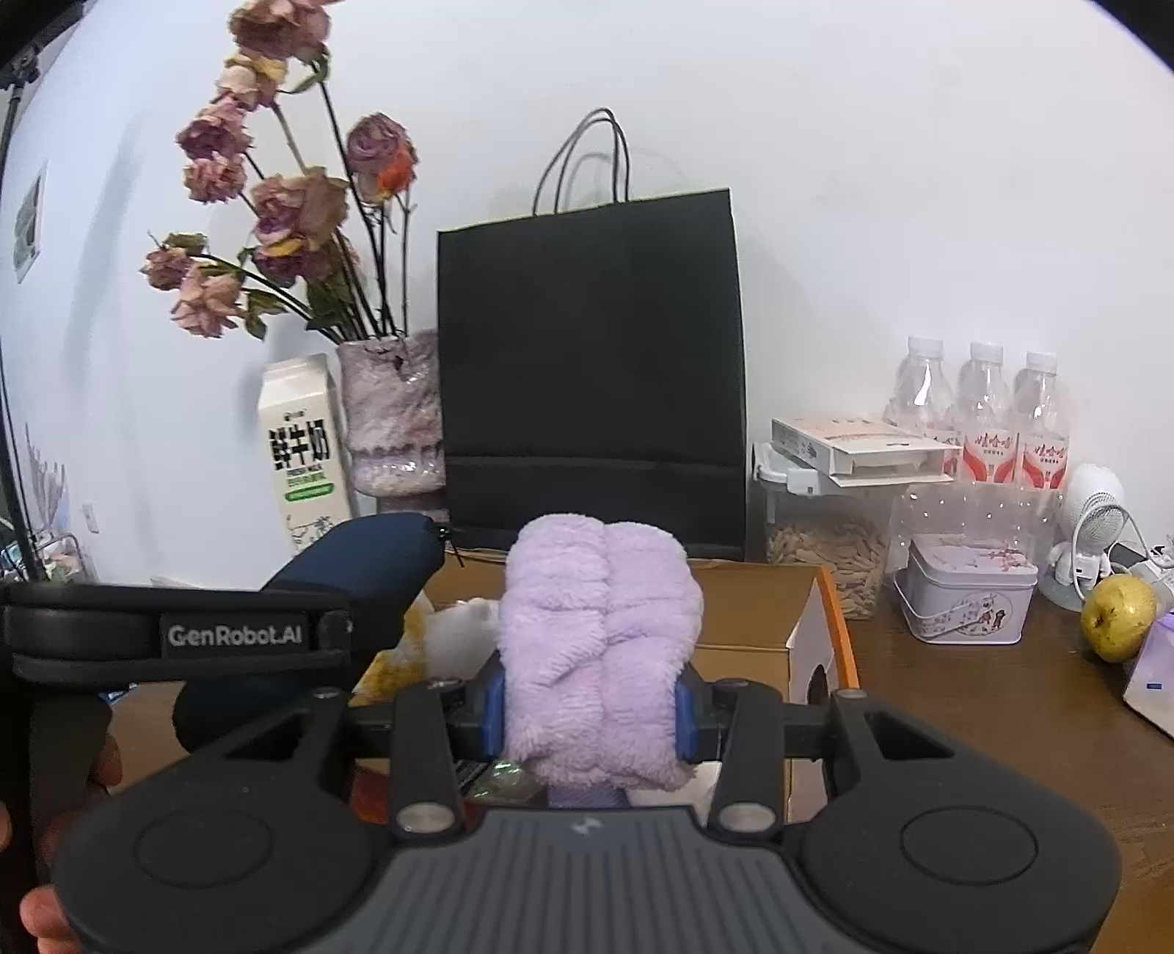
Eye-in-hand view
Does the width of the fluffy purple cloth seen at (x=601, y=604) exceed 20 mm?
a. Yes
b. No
a.
